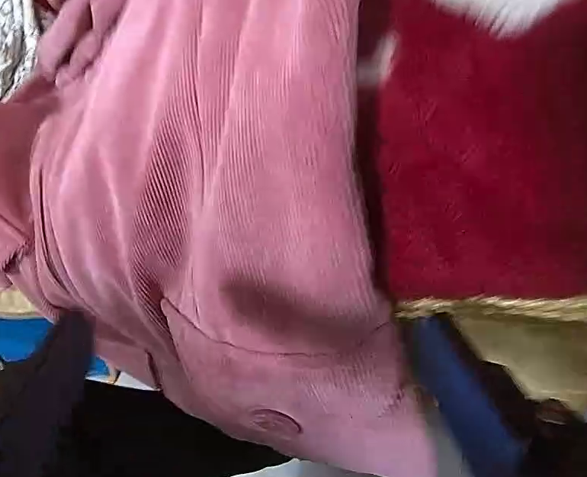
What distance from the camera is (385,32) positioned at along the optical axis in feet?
0.395

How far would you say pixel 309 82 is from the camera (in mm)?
122

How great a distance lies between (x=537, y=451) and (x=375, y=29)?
114 millimetres

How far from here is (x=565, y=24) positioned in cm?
8.3

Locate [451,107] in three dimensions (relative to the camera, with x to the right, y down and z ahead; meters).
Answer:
(0.041, -0.033, 0.112)

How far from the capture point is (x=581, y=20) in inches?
3.16

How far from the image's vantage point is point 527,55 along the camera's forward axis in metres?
0.092

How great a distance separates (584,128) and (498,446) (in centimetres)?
6.9

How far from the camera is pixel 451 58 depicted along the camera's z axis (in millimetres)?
108

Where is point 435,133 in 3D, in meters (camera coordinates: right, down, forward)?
(0.038, -0.027, 0.118)

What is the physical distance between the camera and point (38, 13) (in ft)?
2.531

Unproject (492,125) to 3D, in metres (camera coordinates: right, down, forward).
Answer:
(0.049, -0.026, 0.105)

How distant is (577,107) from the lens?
0.088m

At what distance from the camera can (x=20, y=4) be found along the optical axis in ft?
2.461
